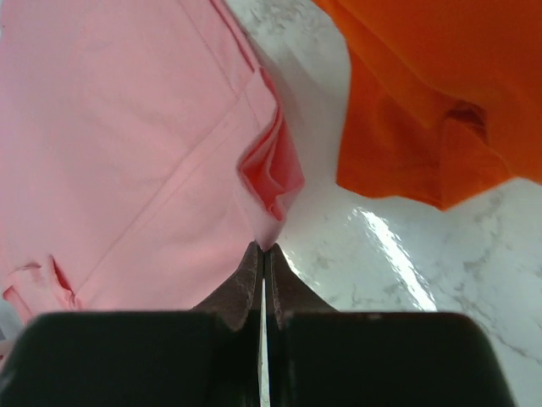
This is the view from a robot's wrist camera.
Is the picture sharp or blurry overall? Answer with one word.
Blurry
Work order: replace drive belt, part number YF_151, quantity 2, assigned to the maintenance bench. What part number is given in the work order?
YF_151
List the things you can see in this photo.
A pink cloth item, an orange cloth item, a pale marbled surface and a dark gripper.
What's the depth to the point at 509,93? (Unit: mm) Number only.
83
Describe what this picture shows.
A dark gripper is at the edge of a piece of pink fabric on a shiny marbled surface, with orange fabric lying nearby.
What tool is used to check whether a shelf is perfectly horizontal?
A spirit level
